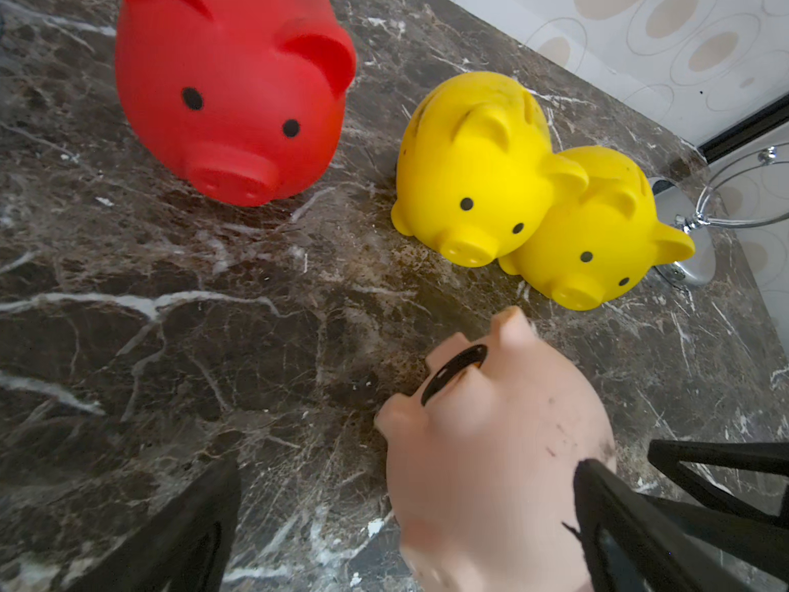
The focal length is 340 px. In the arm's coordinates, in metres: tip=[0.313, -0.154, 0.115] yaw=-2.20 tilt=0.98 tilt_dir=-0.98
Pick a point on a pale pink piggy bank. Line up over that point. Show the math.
Pale pink piggy bank: at (492, 435)
Spot straight below the gripper: (313, 465)
Error right in the image ≈ 0.048 m
Error up in the image ≈ 0.011 m
Image right, in the arm's axes = (cos(yaw), sin(yaw)) = (cos(-2.20), sin(-2.20)) = (-0.589, -0.808)
Image up, in the arm's axes = (-sin(yaw), cos(yaw)) = (0.808, -0.589)
Move = error right × image right + error up × image up = 0.048 × (-0.589, -0.808) + 0.011 × (0.808, -0.589) = (-0.019, -0.045) m
Goal = tip + move = (0.313, -0.154) + (-0.019, -0.045) = (0.294, -0.199) m
Length of the move = √((-0.019)² + (-0.045)²) = 0.049 m
Lined up already (within 0.02 m)? 0.049 ≥ 0.02, so no
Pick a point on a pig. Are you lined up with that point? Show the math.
Pig: at (481, 178)
Spot straight below the gripper: (313, 465)
Error right in the image ≈ 0.056 m
Error up in the image ≈ 0.132 m
Image right, in the arm's axes = (cos(yaw), sin(yaw)) = (cos(-2.20), sin(-2.20)) = (-0.589, -0.808)
Image up, in the arm's axes = (-sin(yaw), cos(yaw)) = (0.808, -0.589)
Move = error right × image right + error up × image up = 0.056 × (-0.589, -0.808) + 0.132 × (0.808, -0.589) = (0.074, -0.123) m
Goal = tip + move = (0.313, -0.154) + (0.074, -0.123) = (0.387, -0.277) m
Length of the move = √(0.074² + (-0.123)²) = 0.144 m
Lined up (within 0.02 m)? 0.144 ≥ 0.02, so no
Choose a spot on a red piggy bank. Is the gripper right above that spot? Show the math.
Red piggy bank: at (237, 61)
Spot straight below the gripper: (313, 465)
Error right in the image ≈ -0.066 m
Error up in the image ≈ 0.131 m
Image right, in the arm's axes = (cos(yaw), sin(yaw)) = (cos(-2.20), sin(-2.20)) = (-0.589, -0.808)
Image up, in the arm's axes = (-sin(yaw), cos(yaw)) = (0.808, -0.589)
Move = error right × image right + error up × image up = -0.066 × (-0.589, -0.808) + 0.131 × (0.808, -0.589) = (0.145, -0.024) m
Goal = tip + move = (0.313, -0.154) + (0.145, -0.024) = (0.458, -0.178) m
Length of the move = √(0.145² + (-0.024)²) = 0.147 m
Lined up (within 0.02 m)? 0.147 ≥ 0.02, so no
